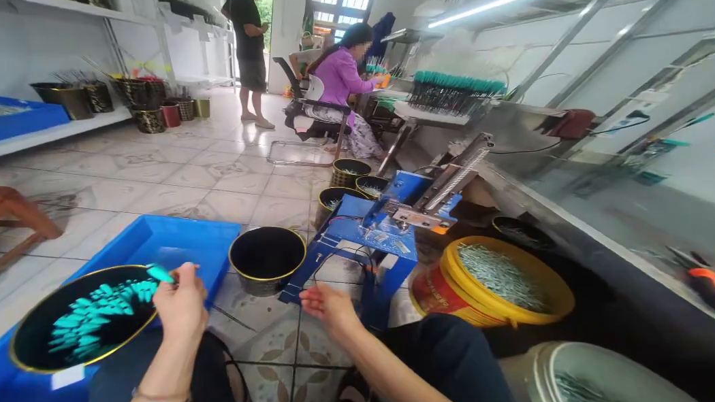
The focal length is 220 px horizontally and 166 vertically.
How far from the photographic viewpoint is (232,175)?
135.7 centimetres

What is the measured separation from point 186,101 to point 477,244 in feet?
9.009

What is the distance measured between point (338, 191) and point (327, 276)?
50.3 cm

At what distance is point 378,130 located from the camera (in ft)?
7.363

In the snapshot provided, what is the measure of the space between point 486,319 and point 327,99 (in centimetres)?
158.6

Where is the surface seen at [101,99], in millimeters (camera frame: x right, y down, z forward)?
(-1913, -1011, 1176)

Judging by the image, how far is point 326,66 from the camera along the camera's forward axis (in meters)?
1.242

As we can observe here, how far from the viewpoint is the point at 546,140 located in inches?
37.30

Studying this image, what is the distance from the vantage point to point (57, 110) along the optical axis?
980 millimetres

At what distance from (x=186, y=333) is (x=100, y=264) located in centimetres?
71.1

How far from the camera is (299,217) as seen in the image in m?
1.175

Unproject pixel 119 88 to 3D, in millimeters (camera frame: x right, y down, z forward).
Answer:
(-1954, -1233, 1307)

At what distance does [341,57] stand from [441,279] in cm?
157.8

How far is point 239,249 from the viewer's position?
109.2 centimetres

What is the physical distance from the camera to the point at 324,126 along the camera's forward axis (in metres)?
1.447

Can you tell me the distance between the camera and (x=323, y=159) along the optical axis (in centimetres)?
205.0

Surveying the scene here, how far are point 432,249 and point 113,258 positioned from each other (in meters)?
1.403

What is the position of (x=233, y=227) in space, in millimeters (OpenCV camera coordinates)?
(-538, 160, 875)
